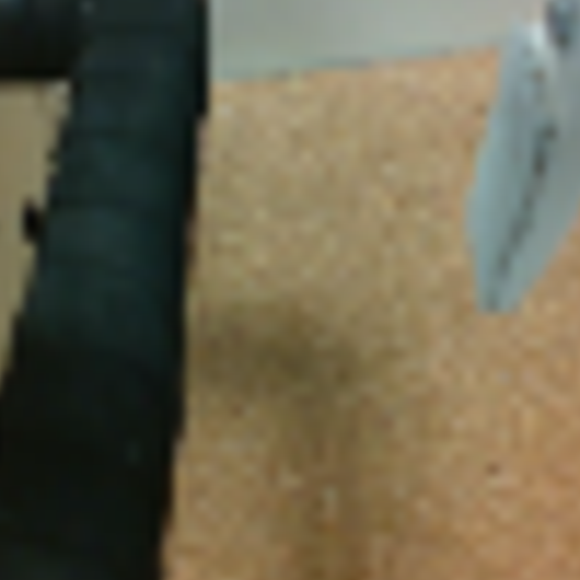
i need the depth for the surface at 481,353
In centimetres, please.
37.6 cm
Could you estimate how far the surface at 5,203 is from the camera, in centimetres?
34.5 cm
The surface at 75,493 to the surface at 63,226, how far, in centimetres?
5.6 cm
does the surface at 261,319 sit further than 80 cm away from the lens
No
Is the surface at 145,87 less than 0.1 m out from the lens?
No
